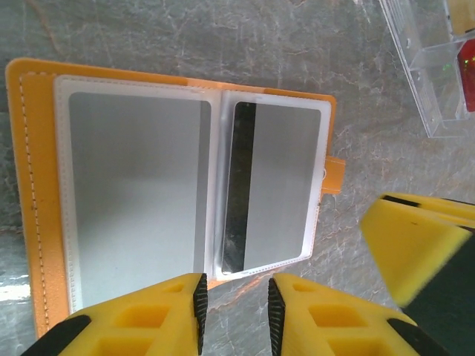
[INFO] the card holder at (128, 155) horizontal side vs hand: left
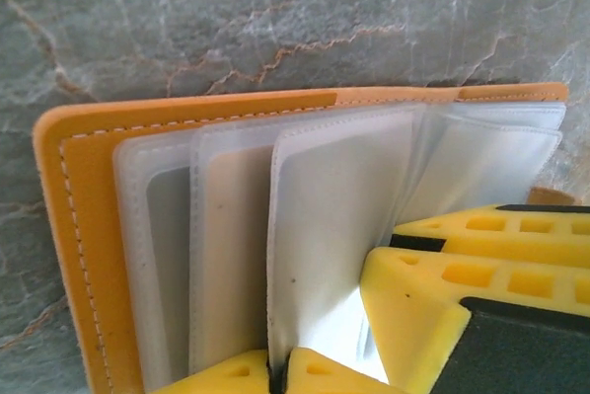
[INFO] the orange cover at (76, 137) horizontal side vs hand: left
